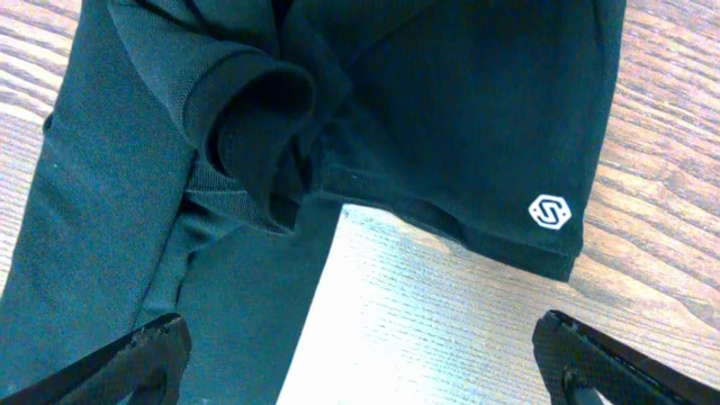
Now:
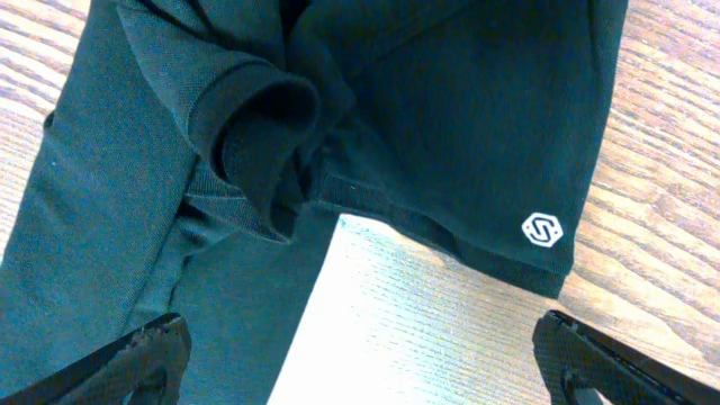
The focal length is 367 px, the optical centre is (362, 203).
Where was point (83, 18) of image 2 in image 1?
[76, 18]
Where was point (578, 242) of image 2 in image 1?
[588, 223]
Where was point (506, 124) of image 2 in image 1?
[509, 105]
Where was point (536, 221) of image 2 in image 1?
[542, 203]
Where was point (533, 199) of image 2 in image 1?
[539, 181]
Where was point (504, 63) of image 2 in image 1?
[504, 42]
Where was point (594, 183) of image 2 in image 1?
[602, 162]
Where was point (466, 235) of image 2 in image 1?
[471, 220]
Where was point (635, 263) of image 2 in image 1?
[647, 243]
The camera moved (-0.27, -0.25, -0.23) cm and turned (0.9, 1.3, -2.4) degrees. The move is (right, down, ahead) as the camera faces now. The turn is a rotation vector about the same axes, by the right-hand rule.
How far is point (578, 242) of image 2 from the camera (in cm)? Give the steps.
Match in image 1: (588, 223)
Lens distortion: small
With the camera's turn undone = (588, 223) rotated by (-0.9, -1.3, 2.4) degrees = (576, 238)
Parallax in y = 238 - 242 = -4 px, too small to triangulate
Depth ~ 19.8 cm
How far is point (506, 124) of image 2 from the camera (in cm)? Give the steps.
Match in image 1: (509, 105)
Lens distortion: small
With the camera's turn undone = (509, 105) rotated by (-0.9, -1.3, 2.4) degrees = (503, 118)
Parallax in y = 118 - 124 = -6 px, too small to triangulate
Depth ~ 17.9 cm
